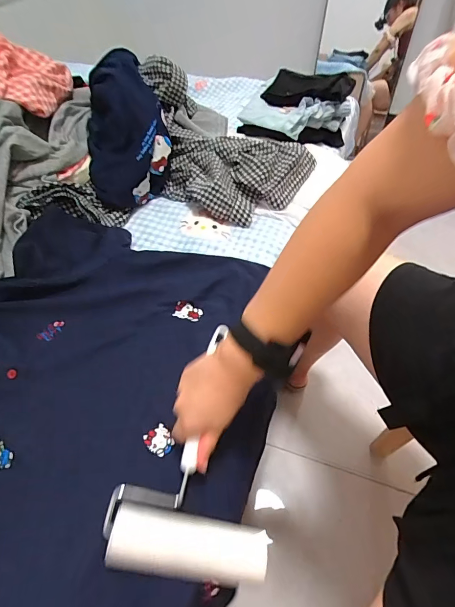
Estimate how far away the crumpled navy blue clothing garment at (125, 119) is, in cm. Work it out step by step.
Edges: (124, 48), (123, 211)
Physical size ≈ 33.0 cm
Apparent size = √((124 - 123)² + (211 - 48)²) = 163 px
Focal length ≈ 370 px
Depth = focal length × physical size / apparent size = 370 × 33.0 / 163 = 74.9 cm
